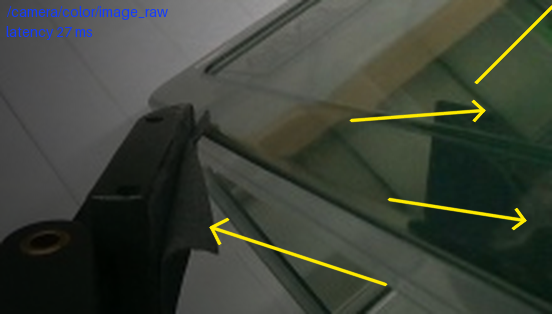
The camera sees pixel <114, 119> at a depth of 189 millimeters.
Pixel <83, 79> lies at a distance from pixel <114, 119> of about 21 millimeters.
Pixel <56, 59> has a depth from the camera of 198 millimeters.
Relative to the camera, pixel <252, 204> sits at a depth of 179 millimeters.
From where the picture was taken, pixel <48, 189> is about 180 millimeters away.
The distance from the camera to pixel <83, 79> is 195 millimeters.
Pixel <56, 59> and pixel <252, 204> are 92 millimeters apart.
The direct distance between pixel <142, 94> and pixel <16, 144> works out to 46 millimeters.
